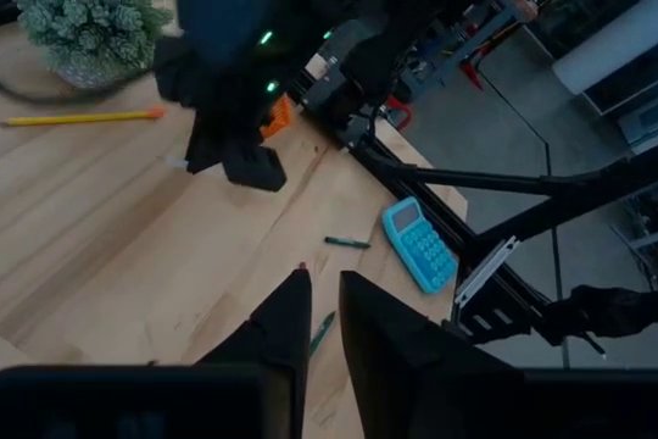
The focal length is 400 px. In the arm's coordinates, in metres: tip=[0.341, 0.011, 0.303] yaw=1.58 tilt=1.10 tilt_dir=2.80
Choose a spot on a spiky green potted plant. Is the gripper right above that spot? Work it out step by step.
Spiky green potted plant: at (96, 34)
Where the gripper would land: (91, 437)
Gap right in the picture ≈ -0.115 m
Gap up in the picture ≈ 0.326 m
Picture right, in the arm's axes = (cos(yaw), sin(yaw)) = (cos(1.58), sin(1.58)) = (-0.009, 1.000)
Picture up, in the arm's axes = (-sin(yaw), cos(yaw)) = (-1.000, -0.009)
Move = gap right × picture right + gap up × picture up = -0.115 × (-0.009, 1.000) + 0.326 × (-1.000, -0.009) = (-0.325, -0.118) m
Goal = tip + move = (0.341, 0.011) + (-0.325, -0.118) = (0.016, -0.107) m
Distance to move = √((-0.325)² + (-0.118)²) = 0.346 m
Lined up (within 0.02 m)? 0.346 ≥ 0.02, so no
